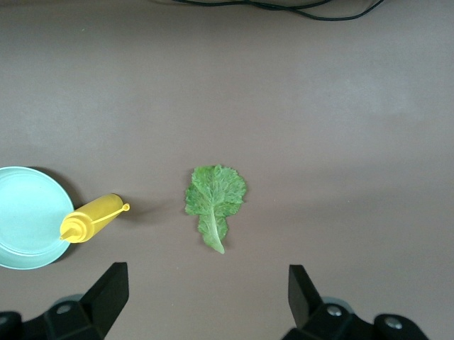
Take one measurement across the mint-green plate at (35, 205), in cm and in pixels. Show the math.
Actual span ≈ 18.7 cm
Edges: (36, 171), (36, 268)
Span in the image = 268 − 171 = 97 px
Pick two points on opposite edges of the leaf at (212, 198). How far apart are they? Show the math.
Actual span ≈ 14.1 cm
Edges: (200, 233), (225, 167)
Span in the image = √((225 − 200)² + (233 − 167)²) = 71 px
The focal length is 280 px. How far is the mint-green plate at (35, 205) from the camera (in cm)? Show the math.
Depth = focal length × actual span ÷ span in the image = 280 × 18.7 ÷ 97 = 54.0 cm
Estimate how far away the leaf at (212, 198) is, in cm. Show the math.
Depth = focal length × actual span ÷ span in the image = 280 × 14.1 ÷ 71 = 55.6 cm
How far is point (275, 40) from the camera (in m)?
0.52
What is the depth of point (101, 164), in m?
0.53
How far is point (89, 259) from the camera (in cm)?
55.0
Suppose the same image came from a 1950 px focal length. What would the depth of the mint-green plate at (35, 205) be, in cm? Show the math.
Depth = focal length × actual span ÷ span in the image = 1950 × 18.7 ÷ 97 = 375.9 cm
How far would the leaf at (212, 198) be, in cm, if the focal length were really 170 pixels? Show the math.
Depth = focal length × actual span ÷ span in the image = 170 × 14.1 ÷ 71 = 33.8 cm
